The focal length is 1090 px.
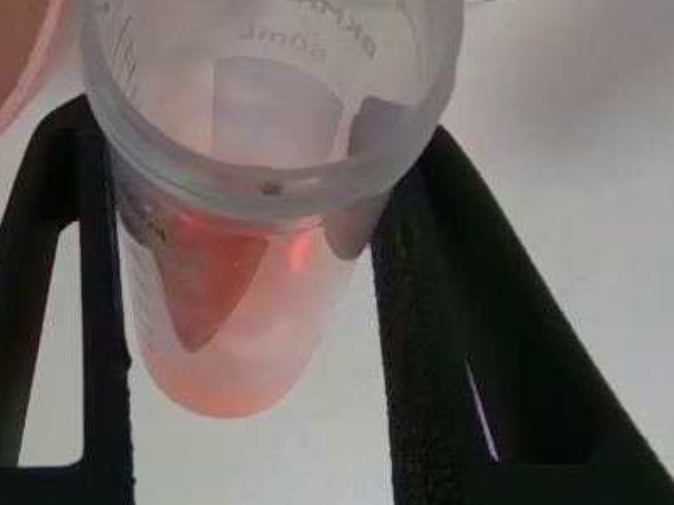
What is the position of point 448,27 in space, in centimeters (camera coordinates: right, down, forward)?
(1.0, -2.1, 10.3)

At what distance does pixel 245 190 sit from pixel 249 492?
0.236 meters

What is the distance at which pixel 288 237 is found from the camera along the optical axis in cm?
10.7

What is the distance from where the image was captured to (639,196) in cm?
25.7

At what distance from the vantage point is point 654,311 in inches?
10.49

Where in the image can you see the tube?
(249, 294)

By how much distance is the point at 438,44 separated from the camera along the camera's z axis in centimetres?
10.4

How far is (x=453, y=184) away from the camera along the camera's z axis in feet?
0.362

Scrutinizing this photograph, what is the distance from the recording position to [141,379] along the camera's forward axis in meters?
0.317

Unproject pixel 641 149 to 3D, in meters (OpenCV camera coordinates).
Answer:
(0.065, -0.023, 0.253)

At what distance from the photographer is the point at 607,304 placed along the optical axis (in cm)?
26.9

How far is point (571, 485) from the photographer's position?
0.081m
